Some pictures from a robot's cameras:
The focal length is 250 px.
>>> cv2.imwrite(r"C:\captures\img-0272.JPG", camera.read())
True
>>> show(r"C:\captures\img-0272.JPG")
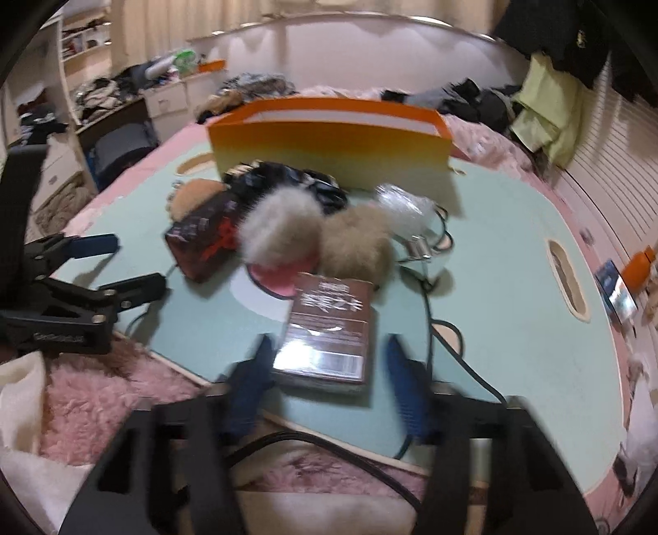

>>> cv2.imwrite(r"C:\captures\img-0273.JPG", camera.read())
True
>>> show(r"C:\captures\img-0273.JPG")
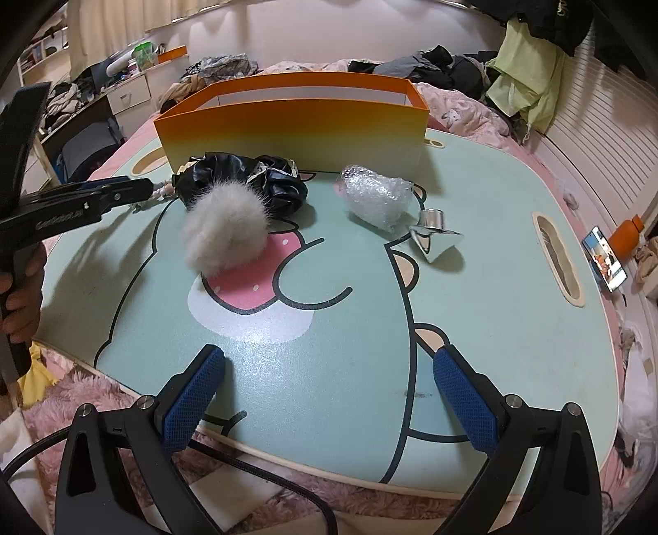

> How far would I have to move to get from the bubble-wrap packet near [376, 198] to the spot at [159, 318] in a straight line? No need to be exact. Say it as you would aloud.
one hundred forty-eight millimetres
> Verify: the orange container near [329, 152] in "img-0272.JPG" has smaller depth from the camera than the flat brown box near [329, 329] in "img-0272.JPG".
nope
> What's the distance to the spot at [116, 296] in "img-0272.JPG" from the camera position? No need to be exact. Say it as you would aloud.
one hundred five millimetres
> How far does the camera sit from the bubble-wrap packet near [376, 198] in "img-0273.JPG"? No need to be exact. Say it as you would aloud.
one hundred forty-four millimetres
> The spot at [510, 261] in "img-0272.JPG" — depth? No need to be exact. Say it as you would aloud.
one hundred seventy-six millimetres
